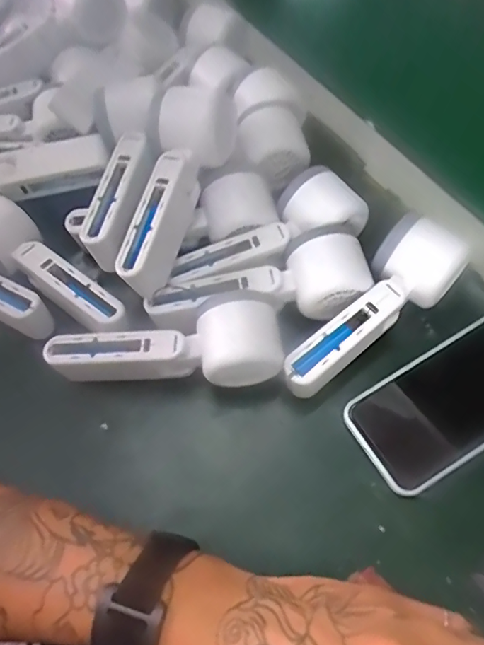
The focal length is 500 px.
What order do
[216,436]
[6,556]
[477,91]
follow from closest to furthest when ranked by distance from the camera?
[6,556]
[216,436]
[477,91]

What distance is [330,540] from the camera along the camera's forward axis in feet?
1.074

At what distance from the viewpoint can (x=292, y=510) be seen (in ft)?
1.107

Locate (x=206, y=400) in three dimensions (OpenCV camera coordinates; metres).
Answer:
(-0.027, 0.060, 0.377)

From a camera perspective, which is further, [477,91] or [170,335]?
[477,91]

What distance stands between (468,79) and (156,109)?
328 millimetres

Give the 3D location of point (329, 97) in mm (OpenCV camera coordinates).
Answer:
(87, -224, 491)

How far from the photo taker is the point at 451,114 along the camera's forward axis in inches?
20.29

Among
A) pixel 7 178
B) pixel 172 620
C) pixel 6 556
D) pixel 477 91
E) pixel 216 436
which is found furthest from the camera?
pixel 477 91

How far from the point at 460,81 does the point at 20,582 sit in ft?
1.841

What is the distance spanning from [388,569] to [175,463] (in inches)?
6.23

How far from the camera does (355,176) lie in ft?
1.487

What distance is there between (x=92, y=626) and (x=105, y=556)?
32 millimetres

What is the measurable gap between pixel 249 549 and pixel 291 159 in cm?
30.4

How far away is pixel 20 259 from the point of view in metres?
0.394

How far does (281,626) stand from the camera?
232 millimetres

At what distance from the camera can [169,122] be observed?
0.372 metres

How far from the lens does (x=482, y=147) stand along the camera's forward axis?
0.533 meters

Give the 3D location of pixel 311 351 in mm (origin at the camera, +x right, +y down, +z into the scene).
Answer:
(50, 21, 353)

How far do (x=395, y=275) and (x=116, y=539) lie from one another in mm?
259

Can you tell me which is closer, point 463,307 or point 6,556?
point 6,556

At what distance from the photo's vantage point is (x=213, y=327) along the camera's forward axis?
1.141ft
